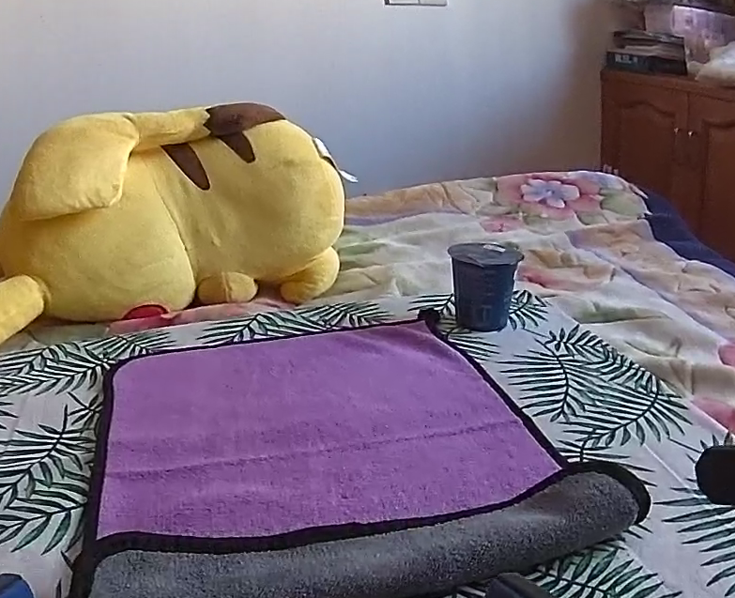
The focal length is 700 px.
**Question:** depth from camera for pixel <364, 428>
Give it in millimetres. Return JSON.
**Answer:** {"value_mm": 442}

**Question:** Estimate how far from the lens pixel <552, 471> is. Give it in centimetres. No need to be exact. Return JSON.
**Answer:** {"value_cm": 40}

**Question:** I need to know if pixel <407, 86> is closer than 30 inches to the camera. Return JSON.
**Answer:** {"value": false}

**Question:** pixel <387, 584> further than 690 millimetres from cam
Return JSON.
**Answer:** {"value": false}

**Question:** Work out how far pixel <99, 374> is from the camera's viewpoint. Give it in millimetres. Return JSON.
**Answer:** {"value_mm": 532}

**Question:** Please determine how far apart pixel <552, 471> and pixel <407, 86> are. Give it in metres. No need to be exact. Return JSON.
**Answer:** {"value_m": 1.51}

